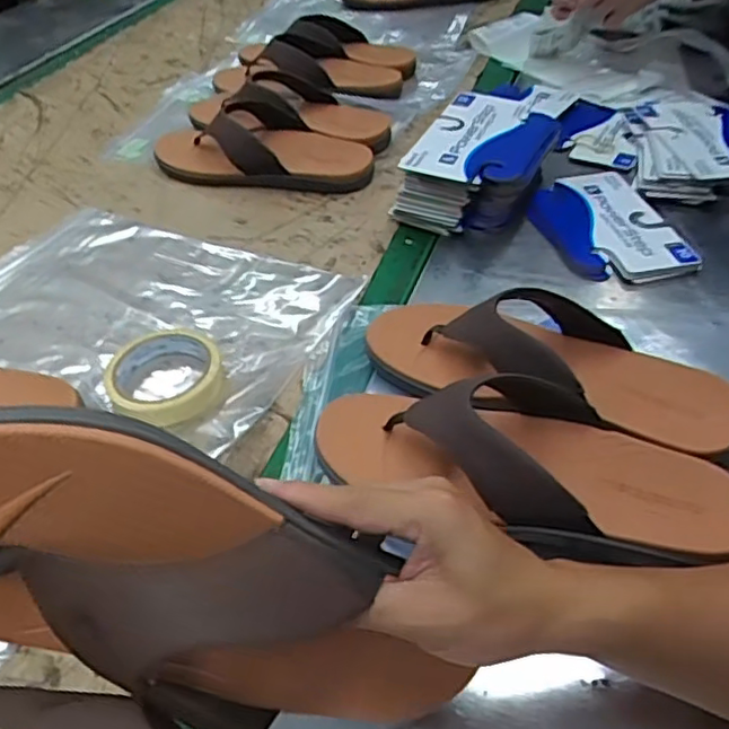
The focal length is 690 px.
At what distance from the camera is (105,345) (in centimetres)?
62.5

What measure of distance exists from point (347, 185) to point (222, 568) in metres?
0.63

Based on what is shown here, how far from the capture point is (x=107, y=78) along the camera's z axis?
1.13 m

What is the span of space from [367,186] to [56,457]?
2.048 feet

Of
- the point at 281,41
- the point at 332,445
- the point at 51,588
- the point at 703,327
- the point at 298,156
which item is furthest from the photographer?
the point at 281,41

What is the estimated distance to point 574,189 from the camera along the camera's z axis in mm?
761

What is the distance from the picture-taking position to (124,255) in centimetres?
74.4

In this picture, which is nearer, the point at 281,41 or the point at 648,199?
the point at 648,199

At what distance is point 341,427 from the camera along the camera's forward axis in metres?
0.50

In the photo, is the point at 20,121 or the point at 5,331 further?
the point at 20,121

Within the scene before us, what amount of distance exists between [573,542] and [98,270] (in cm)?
55.2

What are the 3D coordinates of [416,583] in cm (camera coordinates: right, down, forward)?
(2.3, 9.4, 29.7)

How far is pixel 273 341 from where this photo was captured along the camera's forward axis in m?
0.62

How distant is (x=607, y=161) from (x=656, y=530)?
542 mm

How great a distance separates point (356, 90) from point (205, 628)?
0.85 m

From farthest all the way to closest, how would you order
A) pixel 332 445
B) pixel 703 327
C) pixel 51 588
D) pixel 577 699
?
pixel 703 327
pixel 332 445
pixel 577 699
pixel 51 588

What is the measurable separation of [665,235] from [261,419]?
1.441 ft

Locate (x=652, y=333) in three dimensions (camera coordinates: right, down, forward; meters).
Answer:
(0.249, -0.027, 0.596)

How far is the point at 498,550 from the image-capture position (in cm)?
30.7

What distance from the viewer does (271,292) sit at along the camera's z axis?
0.67m

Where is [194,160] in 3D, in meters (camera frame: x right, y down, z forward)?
(-0.210, -0.252, 0.853)

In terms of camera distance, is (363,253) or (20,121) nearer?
(363,253)

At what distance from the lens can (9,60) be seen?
1.41 metres
